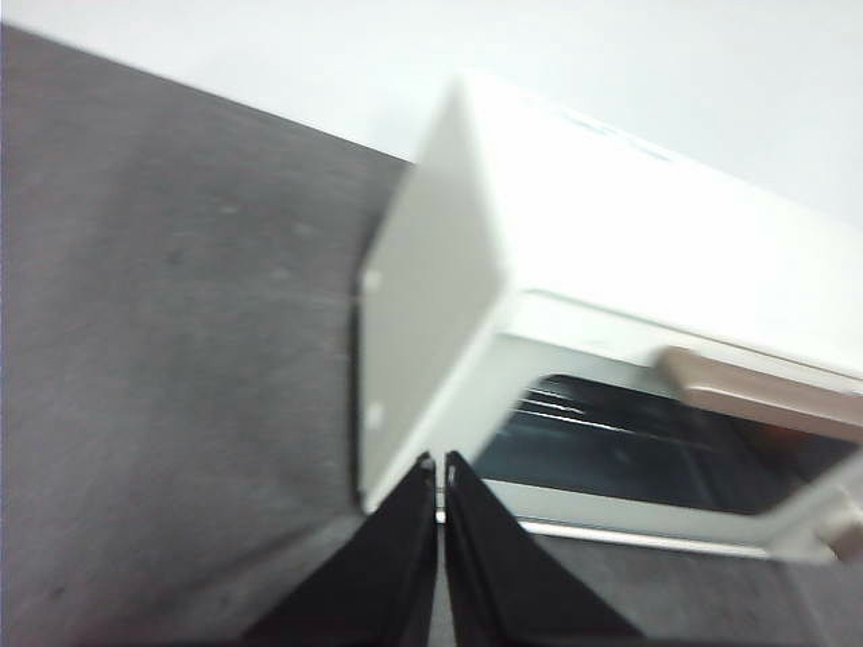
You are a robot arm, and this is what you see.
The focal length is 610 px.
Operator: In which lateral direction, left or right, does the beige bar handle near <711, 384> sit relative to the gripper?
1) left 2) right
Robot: 2
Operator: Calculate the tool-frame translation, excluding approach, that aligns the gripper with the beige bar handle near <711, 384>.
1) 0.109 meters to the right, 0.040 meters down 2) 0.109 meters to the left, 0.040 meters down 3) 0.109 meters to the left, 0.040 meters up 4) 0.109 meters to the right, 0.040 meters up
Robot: 1
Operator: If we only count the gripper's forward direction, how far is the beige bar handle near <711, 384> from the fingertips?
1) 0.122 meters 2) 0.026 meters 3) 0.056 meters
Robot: 1
